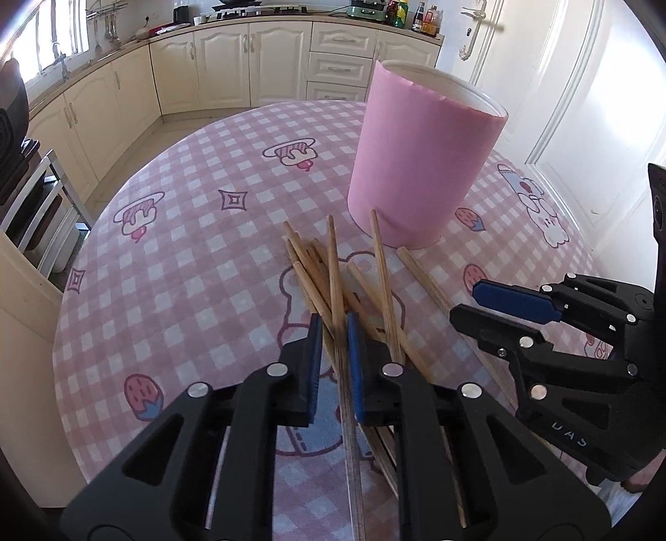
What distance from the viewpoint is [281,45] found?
3.890 feet

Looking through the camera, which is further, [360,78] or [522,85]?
[360,78]

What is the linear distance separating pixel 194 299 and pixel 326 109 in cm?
27.1

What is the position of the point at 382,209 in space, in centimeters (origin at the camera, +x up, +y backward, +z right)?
(2.8, -15.3, 2.8)

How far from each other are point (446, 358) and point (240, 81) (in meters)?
1.913

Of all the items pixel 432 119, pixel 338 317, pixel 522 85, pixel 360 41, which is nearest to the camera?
pixel 432 119

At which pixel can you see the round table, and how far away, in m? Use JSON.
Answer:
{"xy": [187, 258], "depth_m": 0.150}

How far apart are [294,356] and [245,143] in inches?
8.53

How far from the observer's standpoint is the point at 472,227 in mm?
199

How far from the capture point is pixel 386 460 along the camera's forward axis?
92 millimetres

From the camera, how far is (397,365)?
80mm

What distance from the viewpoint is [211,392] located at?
65 millimetres

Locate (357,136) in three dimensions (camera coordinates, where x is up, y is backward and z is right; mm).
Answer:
(129, -254, 24)

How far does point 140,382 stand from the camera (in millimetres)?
101

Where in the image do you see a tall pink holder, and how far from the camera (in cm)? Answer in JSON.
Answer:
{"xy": [416, 167], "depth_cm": 11.8}

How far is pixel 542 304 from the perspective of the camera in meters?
0.105

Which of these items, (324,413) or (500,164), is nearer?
(324,413)

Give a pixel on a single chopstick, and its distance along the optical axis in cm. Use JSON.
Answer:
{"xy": [421, 271], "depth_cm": 16.5}

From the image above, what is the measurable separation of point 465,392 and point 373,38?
5.745 feet

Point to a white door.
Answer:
(583, 104)

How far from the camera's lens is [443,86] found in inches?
5.27
